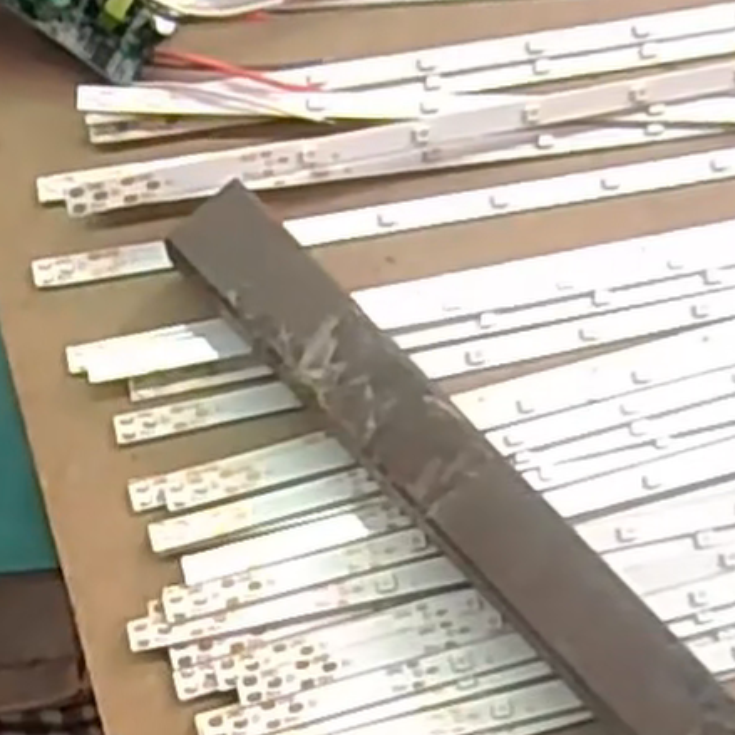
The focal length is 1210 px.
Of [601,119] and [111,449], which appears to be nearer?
[111,449]

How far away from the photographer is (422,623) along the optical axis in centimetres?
24.4

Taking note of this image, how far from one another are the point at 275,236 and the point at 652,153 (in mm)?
92

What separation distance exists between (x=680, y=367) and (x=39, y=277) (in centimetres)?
13.8

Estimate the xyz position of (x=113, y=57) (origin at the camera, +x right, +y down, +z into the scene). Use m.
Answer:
(-0.057, -0.069, 0.265)

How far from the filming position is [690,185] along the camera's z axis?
278 millimetres

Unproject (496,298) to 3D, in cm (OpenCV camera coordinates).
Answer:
(2.7, -1.5, 26.2)

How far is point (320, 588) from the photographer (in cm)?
24.3

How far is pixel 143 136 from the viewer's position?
0.265m

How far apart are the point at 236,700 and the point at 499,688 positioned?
5.2 centimetres

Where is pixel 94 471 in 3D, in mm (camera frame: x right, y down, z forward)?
(-56, 21, 246)

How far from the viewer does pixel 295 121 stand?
26.6 centimetres

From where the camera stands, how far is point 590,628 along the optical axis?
0.759 feet

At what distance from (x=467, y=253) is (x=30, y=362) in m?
0.097

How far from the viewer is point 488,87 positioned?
0.278 metres

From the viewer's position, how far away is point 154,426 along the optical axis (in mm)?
249

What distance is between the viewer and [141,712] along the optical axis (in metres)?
0.236

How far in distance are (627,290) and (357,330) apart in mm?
65

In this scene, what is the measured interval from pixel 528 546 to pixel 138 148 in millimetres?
120
